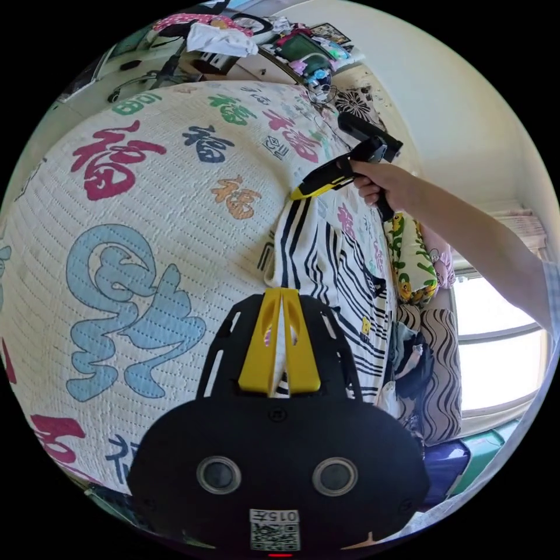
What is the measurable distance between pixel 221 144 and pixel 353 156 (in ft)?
0.610

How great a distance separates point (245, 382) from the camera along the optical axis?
6.1 centimetres

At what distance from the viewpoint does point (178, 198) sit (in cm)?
12.6

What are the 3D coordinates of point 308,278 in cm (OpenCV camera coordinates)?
(3.9, -1.1, 24.8)

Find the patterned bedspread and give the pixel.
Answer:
[146,192]

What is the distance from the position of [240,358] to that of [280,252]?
0.159 meters

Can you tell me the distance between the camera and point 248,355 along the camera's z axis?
2.83 inches

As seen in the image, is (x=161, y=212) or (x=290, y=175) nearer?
(x=161, y=212)

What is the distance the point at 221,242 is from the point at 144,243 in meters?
0.075

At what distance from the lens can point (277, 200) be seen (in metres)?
0.220

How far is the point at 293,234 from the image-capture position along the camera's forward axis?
234 millimetres

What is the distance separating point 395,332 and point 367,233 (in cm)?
57.2

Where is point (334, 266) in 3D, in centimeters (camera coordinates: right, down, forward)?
(10.4, -3.8, 31.8)

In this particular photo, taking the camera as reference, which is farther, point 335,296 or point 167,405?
point 335,296

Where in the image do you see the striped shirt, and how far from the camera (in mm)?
(326,256), 300 mm

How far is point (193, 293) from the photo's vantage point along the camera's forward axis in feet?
0.434

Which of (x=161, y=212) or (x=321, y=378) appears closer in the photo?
(x=321, y=378)

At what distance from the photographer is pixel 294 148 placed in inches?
11.07

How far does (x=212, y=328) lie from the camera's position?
0.141 m
